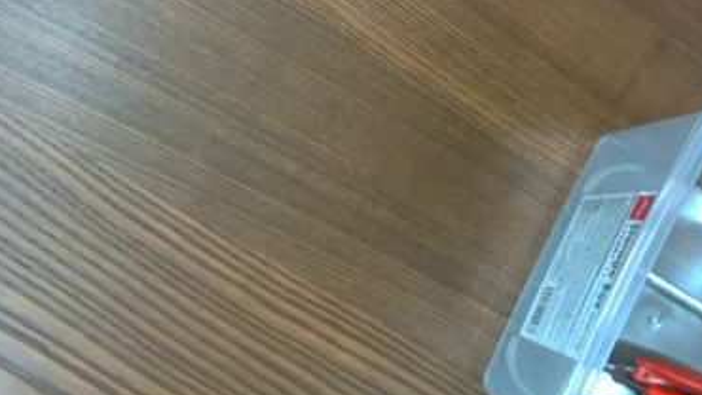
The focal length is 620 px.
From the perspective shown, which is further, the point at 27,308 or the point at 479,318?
the point at 479,318

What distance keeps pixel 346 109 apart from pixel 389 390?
152 millimetres

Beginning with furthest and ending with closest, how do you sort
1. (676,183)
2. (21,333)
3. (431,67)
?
(431,67) > (21,333) > (676,183)

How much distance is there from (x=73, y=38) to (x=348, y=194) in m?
0.153

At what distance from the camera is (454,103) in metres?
0.334

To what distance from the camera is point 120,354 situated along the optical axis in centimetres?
30.1

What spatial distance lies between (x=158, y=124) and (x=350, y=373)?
6.39 inches

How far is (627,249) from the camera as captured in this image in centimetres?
26.0

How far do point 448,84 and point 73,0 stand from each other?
0.191 metres

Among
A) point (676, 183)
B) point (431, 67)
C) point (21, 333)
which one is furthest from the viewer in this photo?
point (431, 67)

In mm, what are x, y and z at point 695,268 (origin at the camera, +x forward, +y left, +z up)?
(366, -202, -42)

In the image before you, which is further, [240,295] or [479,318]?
[479,318]

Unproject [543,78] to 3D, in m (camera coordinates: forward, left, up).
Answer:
(0.344, -0.104, 0.064)

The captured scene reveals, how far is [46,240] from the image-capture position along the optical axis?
0.293 m

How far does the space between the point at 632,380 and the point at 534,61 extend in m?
0.192

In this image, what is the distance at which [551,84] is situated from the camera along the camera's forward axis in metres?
0.345

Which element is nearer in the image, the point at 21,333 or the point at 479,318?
the point at 21,333

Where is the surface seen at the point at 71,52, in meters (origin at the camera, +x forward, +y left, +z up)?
(0.294, 0.134, 0.069)

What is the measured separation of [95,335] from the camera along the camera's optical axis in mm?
299

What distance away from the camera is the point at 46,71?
292 mm

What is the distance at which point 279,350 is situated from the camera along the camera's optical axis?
1.043ft

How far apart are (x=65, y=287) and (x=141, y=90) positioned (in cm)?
10.4

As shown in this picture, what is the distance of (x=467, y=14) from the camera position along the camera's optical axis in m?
0.335
